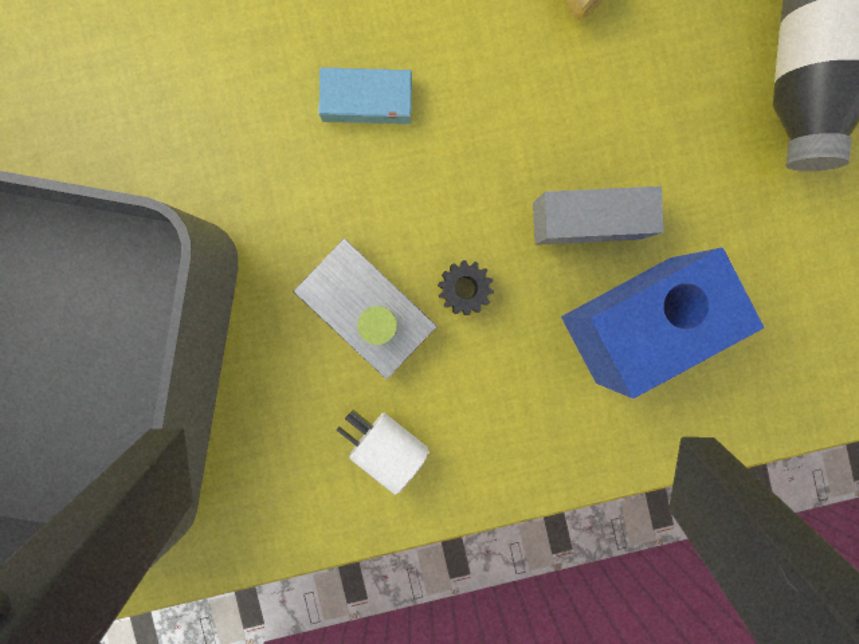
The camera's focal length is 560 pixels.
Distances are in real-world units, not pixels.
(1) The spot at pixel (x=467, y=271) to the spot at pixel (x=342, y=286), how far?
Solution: 0.073 metres
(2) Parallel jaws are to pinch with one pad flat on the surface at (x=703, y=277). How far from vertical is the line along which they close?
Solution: 0°
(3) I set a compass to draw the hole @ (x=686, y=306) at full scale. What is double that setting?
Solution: 0.023 metres
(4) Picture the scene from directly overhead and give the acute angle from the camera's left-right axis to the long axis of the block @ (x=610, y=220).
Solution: 3°
